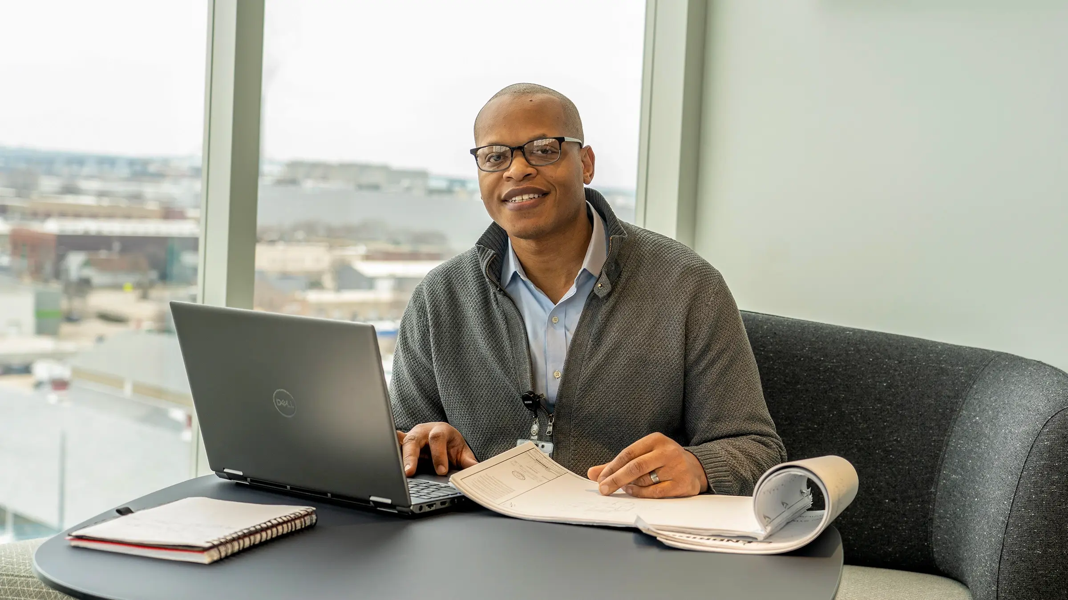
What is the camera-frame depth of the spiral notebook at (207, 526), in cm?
116.8
